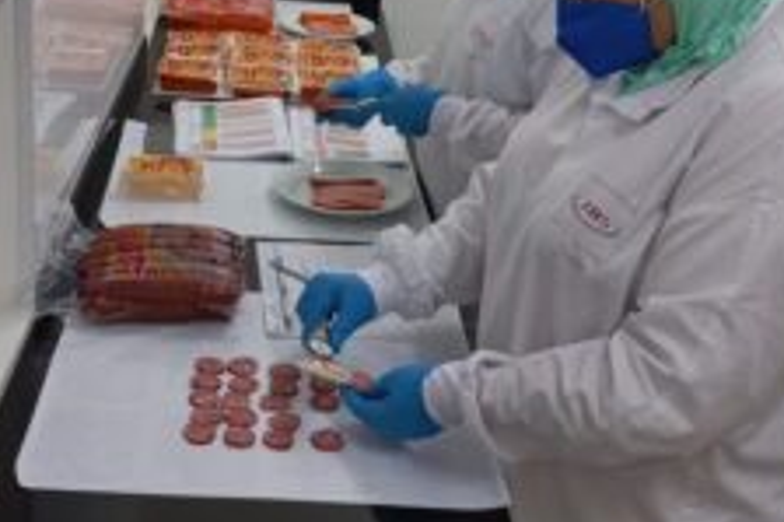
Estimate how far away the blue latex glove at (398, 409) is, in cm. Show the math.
Edges: (344, 394), (428, 376)
Real size ≈ 9.9 cm
Size in pixels = √((428 - 344)² + (394 - 376)²) = 86 px
Focal length ≈ 1260 px
Distance from the camera = focal length · real size / size in pixels = 1260 · 9.9 / 86 = 145.0 cm
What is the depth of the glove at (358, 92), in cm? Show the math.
Edges: (323, 92), (394, 92)
Real size ≈ 13.3 cm
Size in pixels = 394 - 323 = 71 px
Distance from the camera = focal length · real size / size in pixels = 1260 · 13.3 / 71 = 236.0 cm
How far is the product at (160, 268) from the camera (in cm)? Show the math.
Edges: (76, 273), (246, 273)
Real size ≈ 23.9 cm
Size in pixels = 246 - 76 = 170 px
Distance from the camera = focal length · real size / size in pixels = 1260 · 23.9 / 170 = 177.1 cm
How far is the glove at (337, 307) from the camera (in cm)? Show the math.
Edges: (336, 271), (336, 354)
Real size ≈ 10.4 cm
Size in pixels = 354 - 271 = 83 px
Distance from the camera = focal length · real size / size in pixels = 1260 · 10.4 / 83 = 157.9 cm
